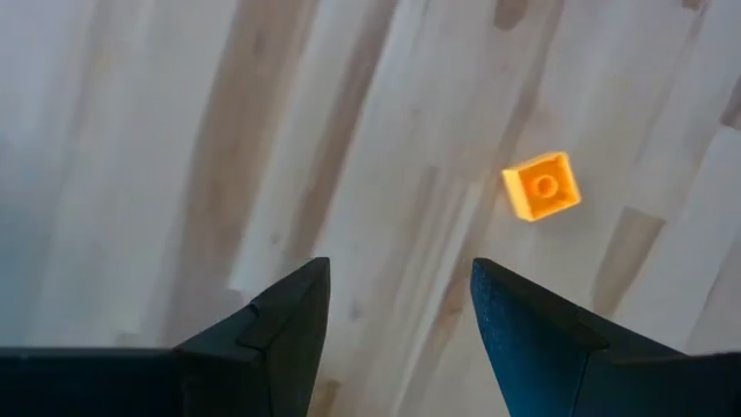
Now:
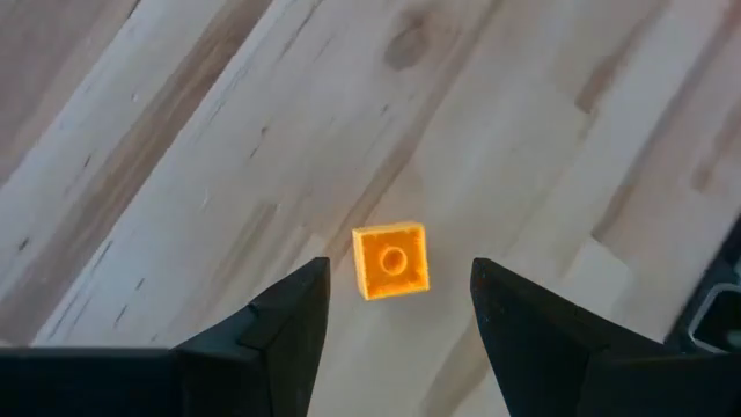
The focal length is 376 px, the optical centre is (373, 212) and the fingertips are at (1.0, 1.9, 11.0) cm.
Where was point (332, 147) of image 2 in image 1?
[469, 109]
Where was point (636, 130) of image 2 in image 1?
out of view
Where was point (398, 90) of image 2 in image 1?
[511, 47]
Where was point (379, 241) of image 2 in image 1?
[531, 173]
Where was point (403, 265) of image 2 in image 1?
[554, 188]
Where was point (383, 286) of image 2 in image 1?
[542, 207]
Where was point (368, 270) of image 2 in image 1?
[528, 197]
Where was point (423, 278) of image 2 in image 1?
[572, 195]
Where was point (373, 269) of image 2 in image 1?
[530, 196]
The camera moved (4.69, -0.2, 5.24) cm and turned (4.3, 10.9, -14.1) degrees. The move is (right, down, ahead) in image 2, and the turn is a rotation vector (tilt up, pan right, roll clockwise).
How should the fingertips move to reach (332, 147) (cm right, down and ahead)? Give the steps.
Same point in image 1: (469, 109)
Lens distortion: small
Corrected for the turn = (469, 109) rotated by (-4.3, -10.9, 14.1) degrees = (413, 158)
Disparity in x = 413 − 332 = 81 px
Pixels from centre = 413 − 373 = 40 px
Depth = (focal length × move right − pixels from centre × move ahead) / disparity = (376 × 4.69 − 40 × 5.24) / 81 = (1763.44 − 209.6) / 81 = 1553.84 / 81 = 19.2 cm
Right of the camera = (x − centre x) × depth / focal length = (332 − 373) × 19.2 / 376 = -2.1 cm
Down from the camera = (y − centre y) × depth / focal length = (147 − 212) × 19.2 / 376 = -3.3 cm
From the fingertips = (right, down, depth) − fingertips = (-2.1, -3.3, 19.2) − (1.0, 1.9, 11.0) = (-3.1, -5.2, 8.2) cm
If I closed now, would that point be between the fingertips? no
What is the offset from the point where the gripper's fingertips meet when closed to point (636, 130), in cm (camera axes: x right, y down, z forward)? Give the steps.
Same point in image 1: out of view, so can't triangulate
Depth by eye ≈ 23.4 cm
Right of the camera ≈ 16.6 cm
Down from the camera ≈ -5.2 cm
From the fingertips = (right, down, depth) − fingertips = (16.6, -5.2, 23.4) − (1.0, 1.9, 11.0) = (15.6, -7.1, 12.4) cm
If I closed now, would that point be between the fingertips? no
